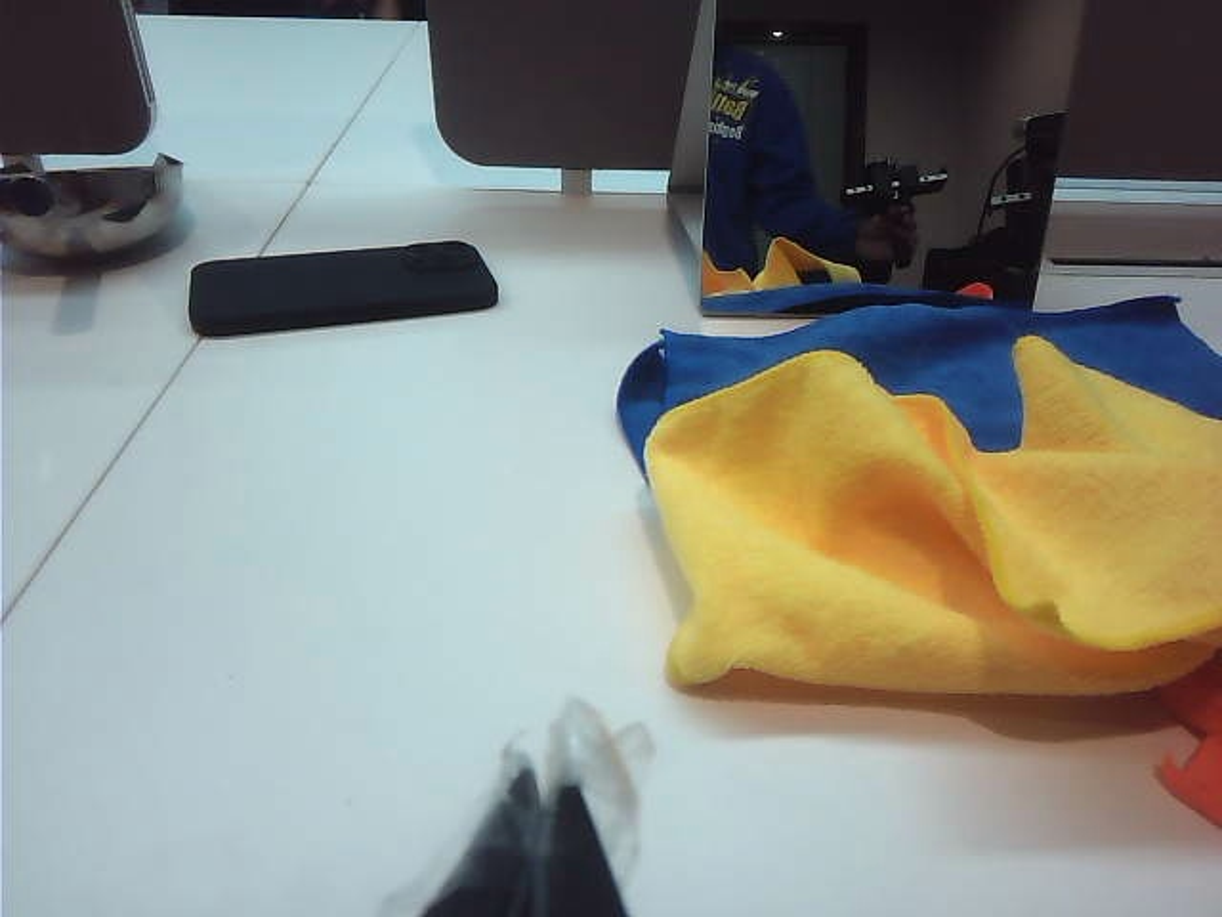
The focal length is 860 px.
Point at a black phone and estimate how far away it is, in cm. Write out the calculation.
Position in the image: (340, 289)
Endpoints: (189, 301), (491, 275)
Size in the image = sqrt((491 - 189)^2 + (301 - 275)^2) = 303 px
Actual size: about 16.0 cm
Depth = focal length * actual size / size in the image = 860 * 16.0 / 303 = 45.4 cm
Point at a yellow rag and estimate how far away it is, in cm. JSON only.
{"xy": [900, 535], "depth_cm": 29.6}
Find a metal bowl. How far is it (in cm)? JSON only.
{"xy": [84, 209], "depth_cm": 49.2}
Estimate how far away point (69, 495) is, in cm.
33.7
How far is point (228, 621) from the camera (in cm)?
28.8
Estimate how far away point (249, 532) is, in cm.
32.5
